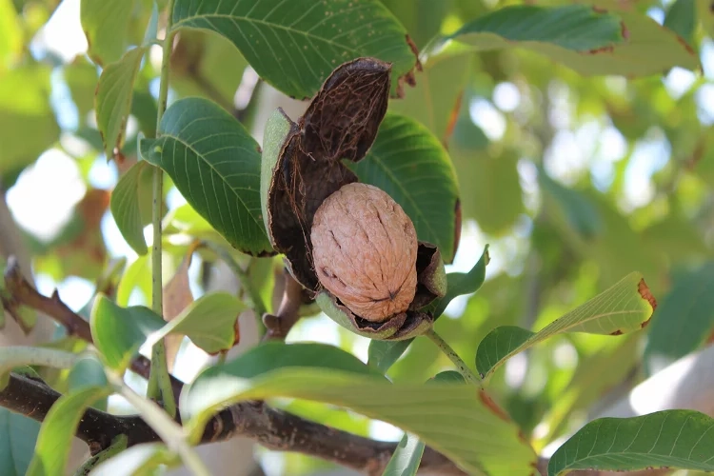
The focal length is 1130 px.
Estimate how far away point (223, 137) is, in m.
0.342
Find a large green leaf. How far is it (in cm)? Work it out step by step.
Position in the image: (369, 398)
Edges: (204, 372), (529, 446)
Apparent size = sqrt((529 - 204)^2 + (446 - 372)^2) = 333 px
Physical size ≈ 7.5 cm
Distance from the camera = focal length * physical size / apparent size = 1130 * 7.5 / 333 = 25.5 cm
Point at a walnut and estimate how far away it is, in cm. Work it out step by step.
Position in the image: (366, 251)
Edges: (344, 186), (387, 318)
Apparent size = sqrt((387 - 344)^2 + (318 - 186)^2) = 139 px
Physical size ≈ 3.9 cm
Distance from the camera = focal length * physical size / apparent size = 1130 * 3.9 / 139 = 31.7 cm
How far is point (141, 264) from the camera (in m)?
0.421
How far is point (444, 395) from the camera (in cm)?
24.8
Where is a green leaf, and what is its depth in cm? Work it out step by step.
Position in the image: (582, 39)
Edges: (450, 35), (696, 56)
Apparent size = sqrt((696 - 450)^2 + (56 - 35)^2) = 247 px
Physical size ≈ 8.5 cm
Distance from the camera = focal length * physical size / apparent size = 1130 * 8.5 / 247 = 38.9 cm
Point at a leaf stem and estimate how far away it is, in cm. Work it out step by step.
Position in the image: (240, 276)
Edges: (208, 241), (266, 311)
Apparent size = sqrt((266 - 208)^2 + (311 - 241)^2) = 91 px
Physical size ≈ 3.1 cm
Distance from the camera = focal length * physical size / apparent size = 1130 * 3.1 / 91 = 38.5 cm
